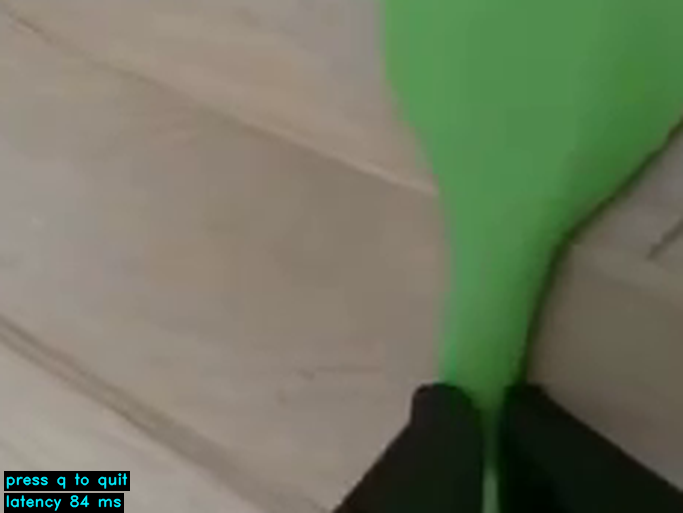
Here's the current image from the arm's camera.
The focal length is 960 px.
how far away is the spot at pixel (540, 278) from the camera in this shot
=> 9.7 cm.
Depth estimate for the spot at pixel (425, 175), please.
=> 10.6 cm.
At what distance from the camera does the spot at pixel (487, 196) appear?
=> 9.9 cm.
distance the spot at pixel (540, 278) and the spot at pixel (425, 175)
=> 1.8 cm.
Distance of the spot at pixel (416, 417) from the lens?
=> 9.6 cm.
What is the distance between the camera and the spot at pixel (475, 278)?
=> 10.2 cm.
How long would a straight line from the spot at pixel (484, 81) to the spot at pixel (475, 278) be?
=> 2.1 cm.
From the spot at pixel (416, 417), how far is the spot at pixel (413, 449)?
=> 1.0 cm.
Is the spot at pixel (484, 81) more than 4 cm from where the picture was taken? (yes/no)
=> Yes.
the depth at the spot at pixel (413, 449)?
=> 8.6 cm.
